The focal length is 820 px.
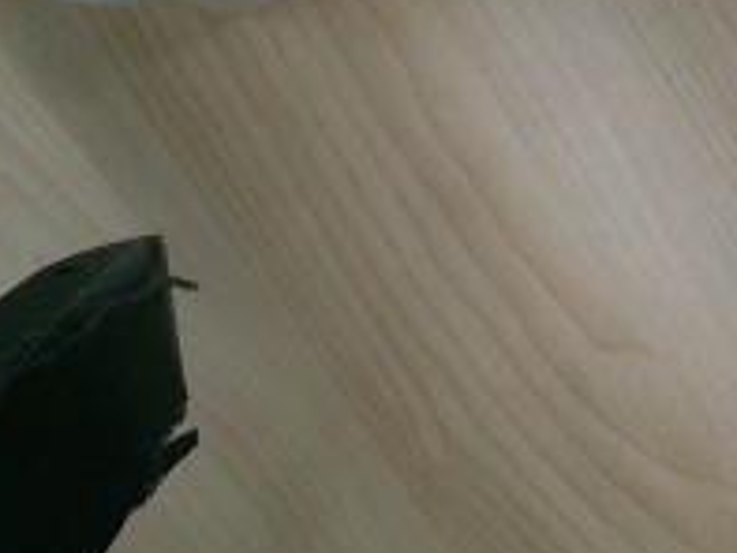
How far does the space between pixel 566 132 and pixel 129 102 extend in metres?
0.121

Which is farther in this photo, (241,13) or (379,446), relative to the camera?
(379,446)

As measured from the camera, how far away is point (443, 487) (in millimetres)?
249

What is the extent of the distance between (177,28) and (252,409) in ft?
0.355

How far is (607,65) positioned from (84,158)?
0.482ft

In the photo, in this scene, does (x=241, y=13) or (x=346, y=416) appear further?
(x=346, y=416)

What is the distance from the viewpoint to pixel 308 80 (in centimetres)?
22.7

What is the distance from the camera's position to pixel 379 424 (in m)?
0.245

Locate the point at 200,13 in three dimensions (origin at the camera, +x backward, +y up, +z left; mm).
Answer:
(-225, 71, 44)

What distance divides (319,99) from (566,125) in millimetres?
70

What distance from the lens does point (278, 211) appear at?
0.235m

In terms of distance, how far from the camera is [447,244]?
23.5 centimetres

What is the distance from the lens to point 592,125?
0.744ft

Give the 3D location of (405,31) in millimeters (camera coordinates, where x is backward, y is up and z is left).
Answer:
(-224, 68, -11)

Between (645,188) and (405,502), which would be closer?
(645,188)

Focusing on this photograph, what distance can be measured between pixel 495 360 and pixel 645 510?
0.069 m

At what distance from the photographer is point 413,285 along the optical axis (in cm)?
23.7

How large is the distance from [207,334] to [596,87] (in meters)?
0.131

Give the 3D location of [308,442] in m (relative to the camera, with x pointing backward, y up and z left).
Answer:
(-0.247, -0.048, 0.016)

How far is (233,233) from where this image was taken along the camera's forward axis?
0.775ft

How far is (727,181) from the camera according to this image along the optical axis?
9.00 inches
